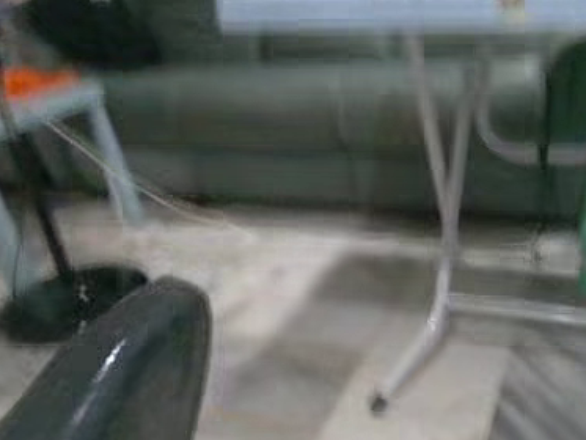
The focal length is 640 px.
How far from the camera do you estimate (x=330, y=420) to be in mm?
1147

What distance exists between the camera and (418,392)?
1182 millimetres

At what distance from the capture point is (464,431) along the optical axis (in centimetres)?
106.9

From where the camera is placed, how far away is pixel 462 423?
42.73 inches

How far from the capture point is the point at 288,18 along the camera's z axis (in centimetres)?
86.0

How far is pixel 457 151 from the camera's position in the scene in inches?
47.51

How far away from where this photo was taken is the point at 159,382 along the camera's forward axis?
3.05 inches

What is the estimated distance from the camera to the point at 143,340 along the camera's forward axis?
0.255 feet

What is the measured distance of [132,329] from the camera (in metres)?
0.079
